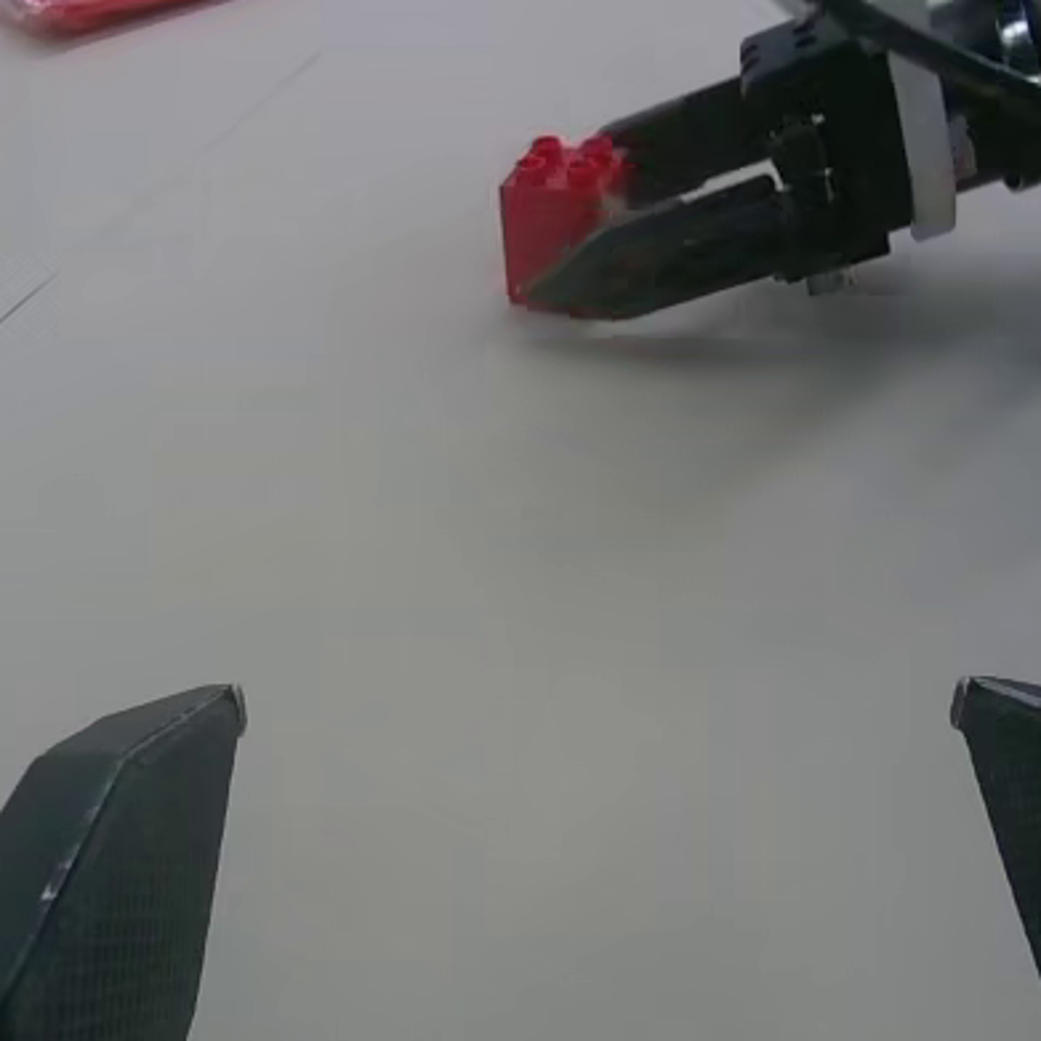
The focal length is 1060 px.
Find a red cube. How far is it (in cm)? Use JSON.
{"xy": [560, 211], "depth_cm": 26.4}
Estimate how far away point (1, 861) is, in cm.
6.6
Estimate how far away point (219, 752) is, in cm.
9.5
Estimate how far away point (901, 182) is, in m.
0.233
